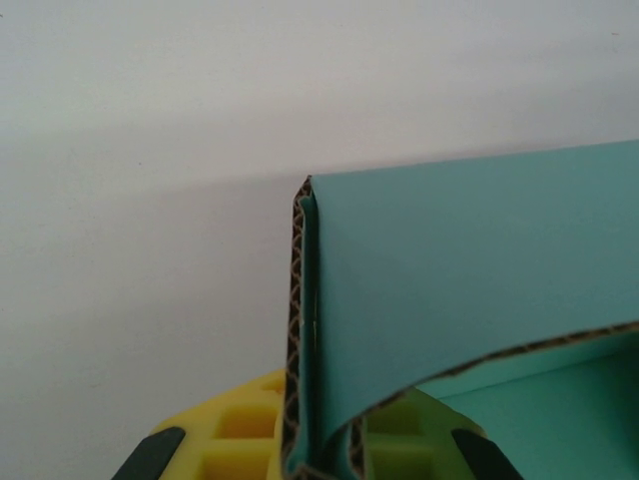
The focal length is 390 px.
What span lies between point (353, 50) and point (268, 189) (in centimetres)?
11.5

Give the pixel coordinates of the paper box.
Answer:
(460, 281)

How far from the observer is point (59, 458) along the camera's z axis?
0.381 feet

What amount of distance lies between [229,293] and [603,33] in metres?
0.324

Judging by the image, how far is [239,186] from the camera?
17.3cm

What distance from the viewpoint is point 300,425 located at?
0.063 meters

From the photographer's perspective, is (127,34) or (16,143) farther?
(127,34)

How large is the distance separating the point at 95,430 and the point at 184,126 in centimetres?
13.0

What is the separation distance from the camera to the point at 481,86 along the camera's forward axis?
23.3cm

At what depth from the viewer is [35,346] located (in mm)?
130

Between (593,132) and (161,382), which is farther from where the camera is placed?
(593,132)

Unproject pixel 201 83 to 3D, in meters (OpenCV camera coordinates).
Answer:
(-0.060, -0.080, 0.200)

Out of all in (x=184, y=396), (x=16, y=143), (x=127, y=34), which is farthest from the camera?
(x=127, y=34)

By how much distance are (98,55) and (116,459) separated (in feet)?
0.618

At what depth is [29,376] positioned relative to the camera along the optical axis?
0.125 m

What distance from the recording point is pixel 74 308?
0.452ft

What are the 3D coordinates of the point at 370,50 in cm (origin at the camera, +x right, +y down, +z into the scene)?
(3.0, -11.3, 23.4)

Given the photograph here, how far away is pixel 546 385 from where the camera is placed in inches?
5.66
